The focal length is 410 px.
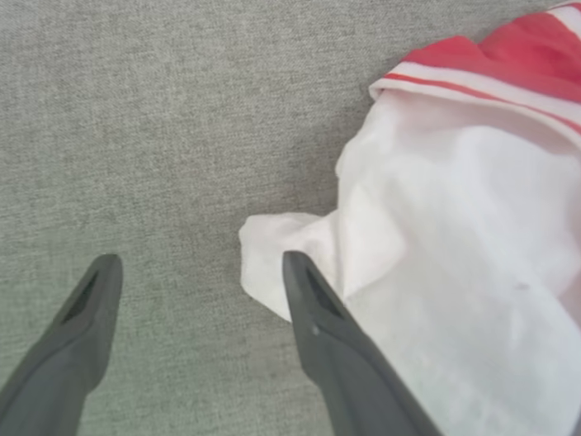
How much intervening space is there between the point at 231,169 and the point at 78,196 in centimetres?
5.5

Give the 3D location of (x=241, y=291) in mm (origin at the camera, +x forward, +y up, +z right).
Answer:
(141, -25, -17)

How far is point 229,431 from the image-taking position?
13.8 cm

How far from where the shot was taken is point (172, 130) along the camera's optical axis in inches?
5.54

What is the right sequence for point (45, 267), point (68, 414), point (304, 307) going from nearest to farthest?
point (68, 414), point (304, 307), point (45, 267)

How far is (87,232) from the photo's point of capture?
0.433ft

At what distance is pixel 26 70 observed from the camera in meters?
0.133

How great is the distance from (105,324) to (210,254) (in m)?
0.062

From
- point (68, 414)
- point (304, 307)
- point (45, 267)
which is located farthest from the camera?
point (45, 267)

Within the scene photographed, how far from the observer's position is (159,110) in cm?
14.0

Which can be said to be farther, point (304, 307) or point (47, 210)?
point (47, 210)

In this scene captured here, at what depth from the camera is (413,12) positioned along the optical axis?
0.163m

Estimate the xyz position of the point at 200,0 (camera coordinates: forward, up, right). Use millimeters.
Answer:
(148, 84, -34)

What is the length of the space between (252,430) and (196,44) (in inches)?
5.49

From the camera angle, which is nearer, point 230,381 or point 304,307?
point 304,307

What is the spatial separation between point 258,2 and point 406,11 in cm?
5.7

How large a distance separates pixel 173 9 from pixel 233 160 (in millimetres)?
64

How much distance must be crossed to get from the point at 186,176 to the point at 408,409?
0.101 metres

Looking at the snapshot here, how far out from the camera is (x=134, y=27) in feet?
0.465

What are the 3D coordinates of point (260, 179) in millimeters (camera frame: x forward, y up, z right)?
(145, 14, -11)

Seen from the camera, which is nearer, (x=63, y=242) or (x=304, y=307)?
(x=304, y=307)

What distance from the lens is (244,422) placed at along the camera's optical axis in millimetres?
140

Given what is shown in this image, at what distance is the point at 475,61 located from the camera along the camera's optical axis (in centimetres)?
14.4
